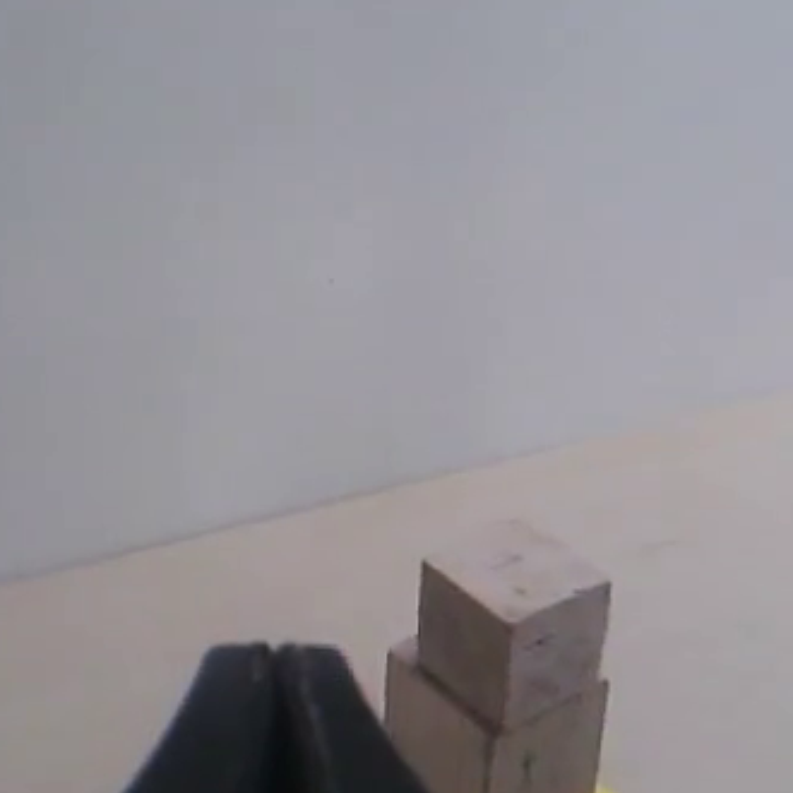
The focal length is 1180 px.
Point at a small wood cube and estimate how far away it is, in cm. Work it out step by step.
Position in the image: (513, 604)
Edge pixels: (514, 522), (514, 724)
Size in pixels = 724 - 522 = 202 px
Actual size ≈ 6.1 cm
Depth = focal length * actual size / size in pixels = 1180 * 6.1 / 202 = 35.6 cm
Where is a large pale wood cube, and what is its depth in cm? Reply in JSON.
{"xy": [503, 784], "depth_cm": 34.8}
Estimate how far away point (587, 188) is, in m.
0.810
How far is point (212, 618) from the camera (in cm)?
70.7
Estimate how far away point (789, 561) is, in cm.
75.3
